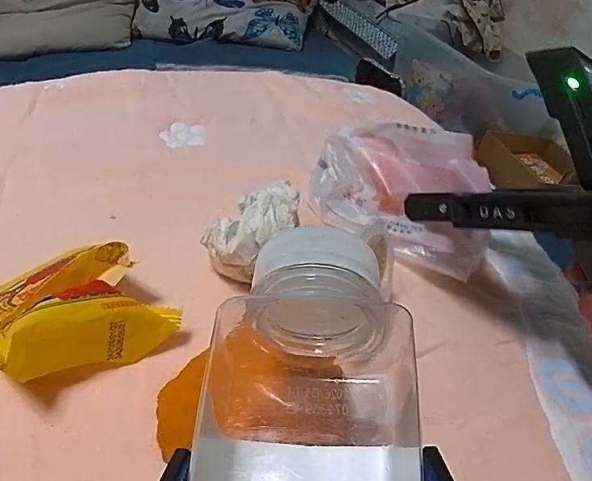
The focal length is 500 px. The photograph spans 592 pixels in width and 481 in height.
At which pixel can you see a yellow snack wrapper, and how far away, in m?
[69,320], 0.195 m

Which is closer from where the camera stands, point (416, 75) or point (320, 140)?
point (320, 140)

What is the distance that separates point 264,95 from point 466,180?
24.7cm

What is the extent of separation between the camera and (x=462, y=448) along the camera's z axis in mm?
225

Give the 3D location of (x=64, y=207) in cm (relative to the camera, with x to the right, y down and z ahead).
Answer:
(-15.5, -2.8, 30.9)

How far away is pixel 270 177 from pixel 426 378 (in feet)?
0.630

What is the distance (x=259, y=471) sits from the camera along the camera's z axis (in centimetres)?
9.5

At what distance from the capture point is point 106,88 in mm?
451

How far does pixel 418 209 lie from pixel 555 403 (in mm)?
147

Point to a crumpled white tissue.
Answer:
(255, 224)

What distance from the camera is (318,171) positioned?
35.1cm

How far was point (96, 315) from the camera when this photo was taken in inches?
8.03

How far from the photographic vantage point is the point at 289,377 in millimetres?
113

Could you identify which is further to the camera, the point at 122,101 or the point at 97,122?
the point at 122,101

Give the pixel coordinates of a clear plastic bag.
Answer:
(384, 187)

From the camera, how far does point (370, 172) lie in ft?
1.073

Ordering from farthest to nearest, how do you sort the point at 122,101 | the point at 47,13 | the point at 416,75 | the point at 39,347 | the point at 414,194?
the point at 47,13
the point at 416,75
the point at 122,101
the point at 414,194
the point at 39,347

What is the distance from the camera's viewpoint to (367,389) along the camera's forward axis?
112 millimetres

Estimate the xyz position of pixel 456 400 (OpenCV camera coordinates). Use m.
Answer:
(0.087, 0.084, 0.248)

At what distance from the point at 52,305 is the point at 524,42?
4.616ft
